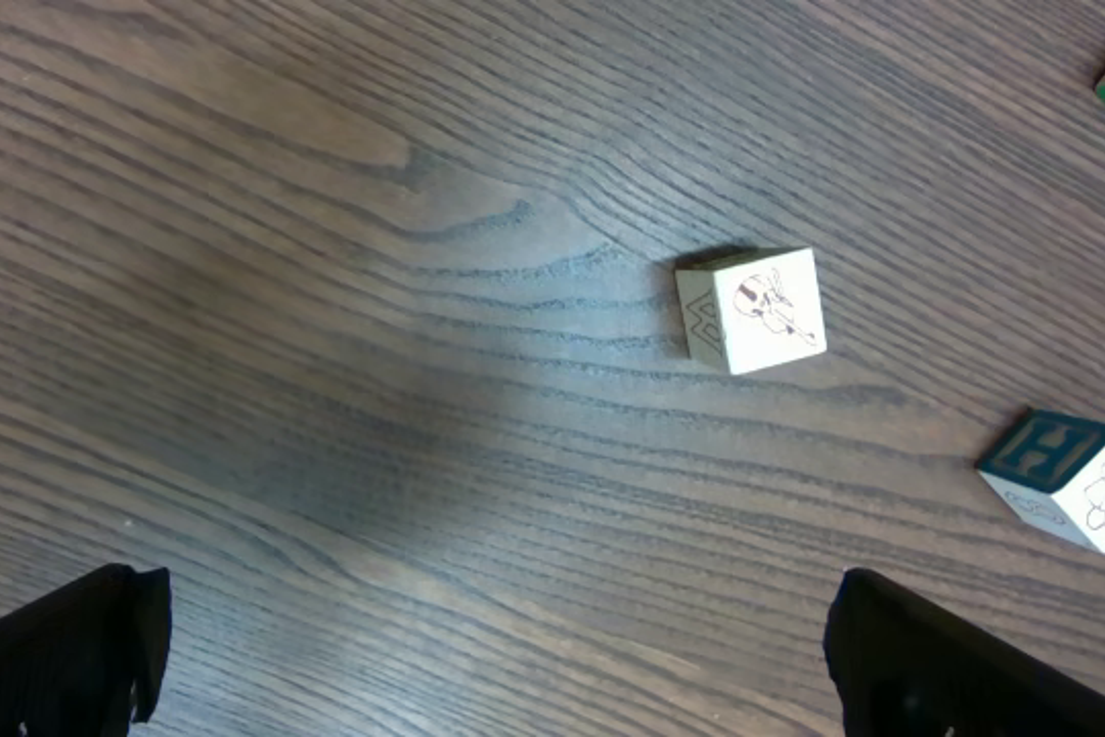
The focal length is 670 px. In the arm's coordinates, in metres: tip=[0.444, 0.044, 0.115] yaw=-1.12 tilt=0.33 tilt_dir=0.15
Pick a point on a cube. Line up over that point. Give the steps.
Cube: at (749, 293)
Spot straight below the gripper: (431, 422)
Offset right in the picture ≈ 0.088 m
Offset up in the picture ≈ 0.043 m
Picture right, in the arm's axes = (cos(yaw), sin(yaw)) = (cos(-1.12), sin(-1.12)) = (0.436, -0.900)
Picture up, in the arm's axes = (-sin(yaw), cos(yaw)) = (0.900, 0.436)
Move = offset right × picture right + offset up × picture up = 0.088 × (0.436, -0.900) + 0.043 × (0.900, 0.436) = (0.077, -0.060) m
Target = tip + move = (0.444, 0.044) + (0.077, -0.060) = (0.521, -0.016) m
Distance to move = √(0.077² + (-0.060)²) = 0.098 m
Lined up before moving (within 0.02 m)? 0.098 ≥ 0.02, so no
